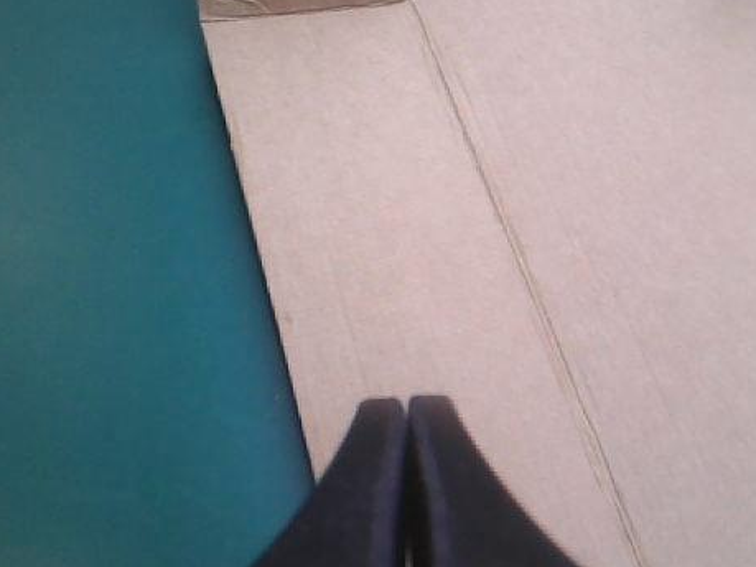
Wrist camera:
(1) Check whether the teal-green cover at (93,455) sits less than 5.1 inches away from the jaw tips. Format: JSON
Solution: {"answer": false}
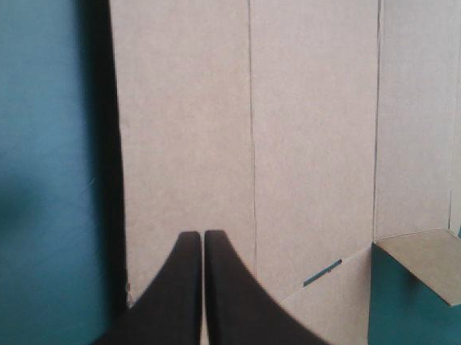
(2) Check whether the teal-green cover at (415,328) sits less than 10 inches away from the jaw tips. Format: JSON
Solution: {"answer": false}
